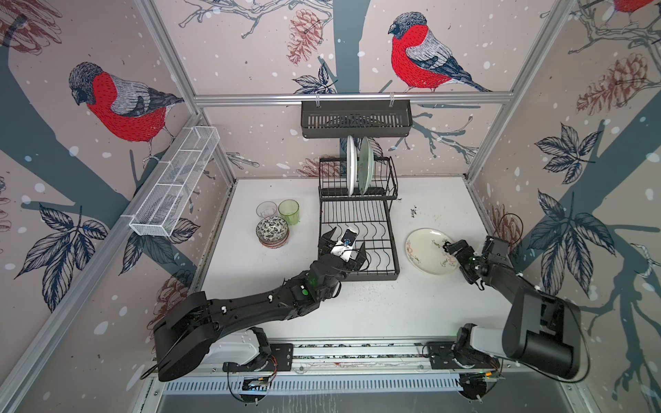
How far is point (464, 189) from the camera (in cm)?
119.0
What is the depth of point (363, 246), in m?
0.734
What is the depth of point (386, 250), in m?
0.959
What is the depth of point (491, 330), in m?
0.582
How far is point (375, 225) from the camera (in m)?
1.031
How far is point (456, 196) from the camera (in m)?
1.169
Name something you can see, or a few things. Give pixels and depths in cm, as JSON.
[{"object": "green glass tumbler", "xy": [289, 208], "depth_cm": 101.9}, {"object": "clear glass tumbler", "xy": [266, 209], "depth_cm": 106.6}, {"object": "blue zigzag patterned bowl", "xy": [280, 246], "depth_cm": 94.5}, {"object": "pink floral bowl", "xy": [269, 229], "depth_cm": 98.7}, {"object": "green plate", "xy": [366, 165], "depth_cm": 77.4}, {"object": "white plate", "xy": [351, 154], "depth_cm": 75.7}]
